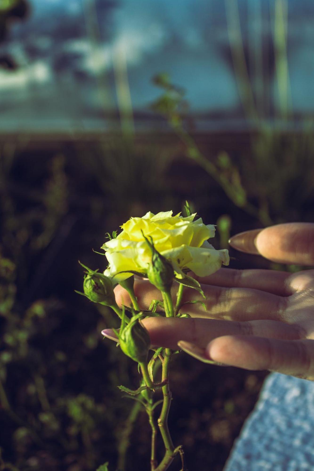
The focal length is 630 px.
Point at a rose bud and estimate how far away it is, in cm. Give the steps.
Location: (135, 341)
Edges: (131, 318), (140, 362)
Apparent span = sqrt((140 - 131)^2 + (362 - 318)^2) = 45 px
Physical span ≈ 1.8 cm
Distance = focal length * physical span / apparent span = 630 * 1.8 / 45 = 25.2 cm
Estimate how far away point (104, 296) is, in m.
0.277
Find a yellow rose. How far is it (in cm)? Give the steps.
Location: (167, 243)
Edges: (101, 247), (226, 249)
Apparent span = sqrt((226 - 101)^2 + (249 - 247)^2) = 125 px
Physical span ≈ 5.5 cm
Distance = focal length * physical span / apparent span = 630 * 5.5 / 125 = 27.7 cm
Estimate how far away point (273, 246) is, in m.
0.404
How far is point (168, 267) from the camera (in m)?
0.262
